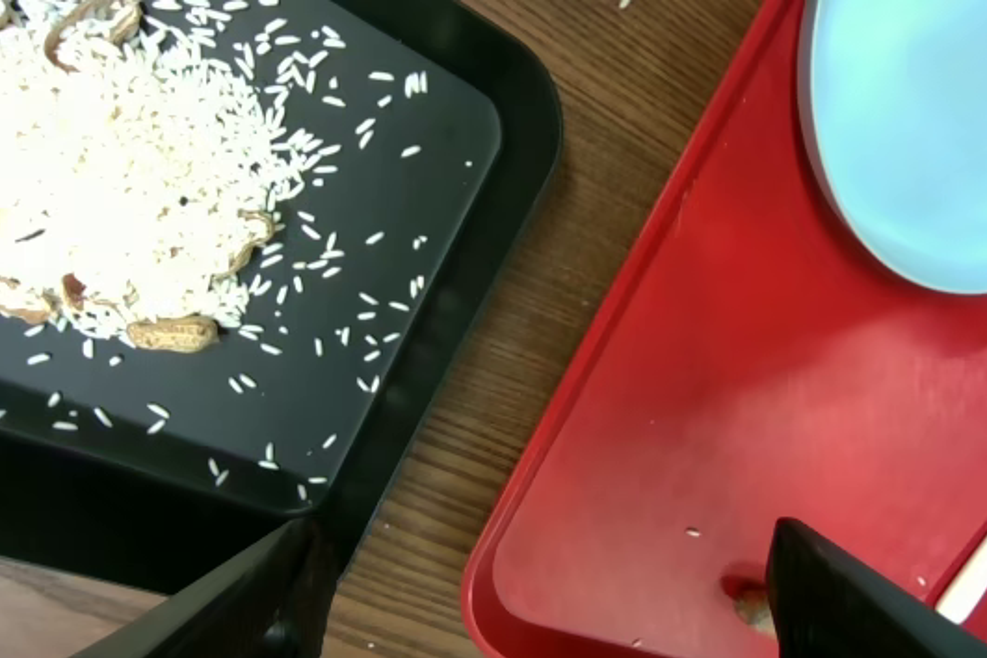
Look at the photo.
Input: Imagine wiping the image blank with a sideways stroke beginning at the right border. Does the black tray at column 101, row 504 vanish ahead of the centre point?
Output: no
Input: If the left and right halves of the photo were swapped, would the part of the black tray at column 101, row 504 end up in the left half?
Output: no
